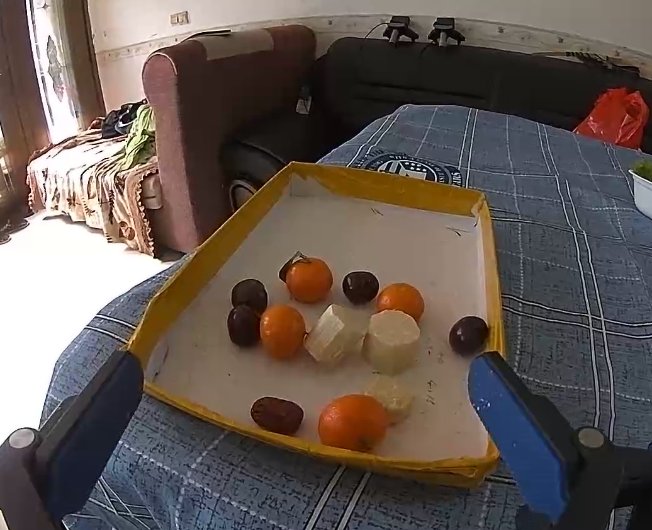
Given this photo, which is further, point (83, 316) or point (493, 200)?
point (83, 316)

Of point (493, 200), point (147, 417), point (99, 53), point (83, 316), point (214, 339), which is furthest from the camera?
point (99, 53)

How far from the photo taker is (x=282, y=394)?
233mm

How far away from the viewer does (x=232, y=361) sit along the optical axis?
252mm

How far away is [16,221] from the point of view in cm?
204.1

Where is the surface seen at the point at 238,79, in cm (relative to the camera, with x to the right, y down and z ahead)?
(-33.7, -72.4, 136.3)

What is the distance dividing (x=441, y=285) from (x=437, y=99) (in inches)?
54.55

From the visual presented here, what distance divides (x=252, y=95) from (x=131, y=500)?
1544 mm

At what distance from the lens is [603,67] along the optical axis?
1199 mm

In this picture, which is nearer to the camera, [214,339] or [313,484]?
[313,484]

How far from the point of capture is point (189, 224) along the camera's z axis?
151.0 centimetres

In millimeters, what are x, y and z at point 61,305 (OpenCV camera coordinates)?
(-1153, 199, 1404)

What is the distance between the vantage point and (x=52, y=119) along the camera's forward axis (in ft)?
7.61

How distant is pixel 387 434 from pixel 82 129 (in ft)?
11.01

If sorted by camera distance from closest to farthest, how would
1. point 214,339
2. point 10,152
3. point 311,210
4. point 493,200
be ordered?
1. point 214,339
2. point 311,210
3. point 493,200
4. point 10,152

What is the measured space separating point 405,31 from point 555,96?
734mm

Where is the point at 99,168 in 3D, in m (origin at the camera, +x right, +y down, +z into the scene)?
(-1.106, -0.459, 1.619)

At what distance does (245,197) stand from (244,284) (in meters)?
1.28

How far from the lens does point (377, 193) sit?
1.396 ft

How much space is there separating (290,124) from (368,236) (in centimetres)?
125.6

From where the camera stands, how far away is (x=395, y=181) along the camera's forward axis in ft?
1.36

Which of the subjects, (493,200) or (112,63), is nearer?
(493,200)

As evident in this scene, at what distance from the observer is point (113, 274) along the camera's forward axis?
5.163ft
